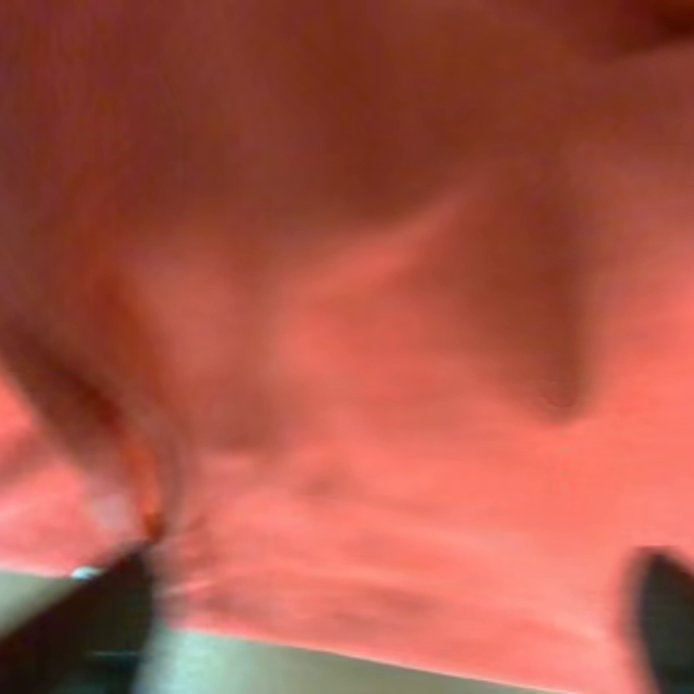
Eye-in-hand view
**need to line up on the red fabric seen at x=558, y=280, how much each way
(a) 0.032 metres to the left, 0.031 metres up
(b) 0.032 metres to the right, 0.031 metres down
(c) 0.032 metres to the right, 0.031 metres up
(d) 0.032 metres to the left, 0.031 metres down**
c

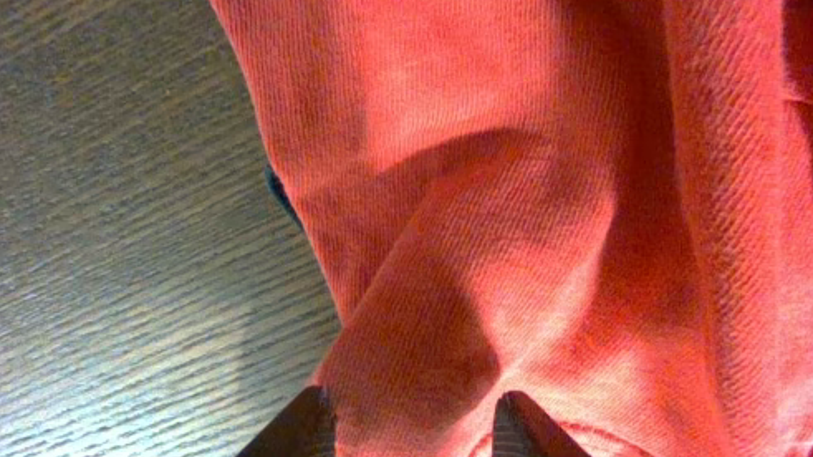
**need to line up on the red fabric seen at x=552, y=90, how much each way
(a) 0.022 metres to the left, 0.054 metres down
(b) 0.022 metres to the right, 0.054 metres down
(c) 0.022 metres to the left, 0.054 metres up
(d) 0.022 metres to the right, 0.054 metres up**
d

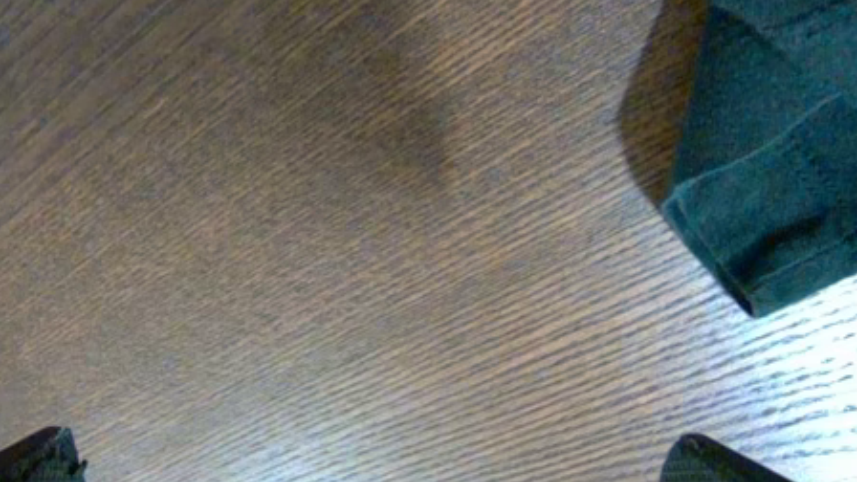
**need to line up on the dark garment seen at x=833, y=161, how much each way
(a) 0.092 metres to the left, 0.034 metres down
(b) 0.092 metres to the right, 0.034 metres up
(c) 0.092 metres to the right, 0.034 metres down
(d) 0.092 metres to the left, 0.034 metres up**
b

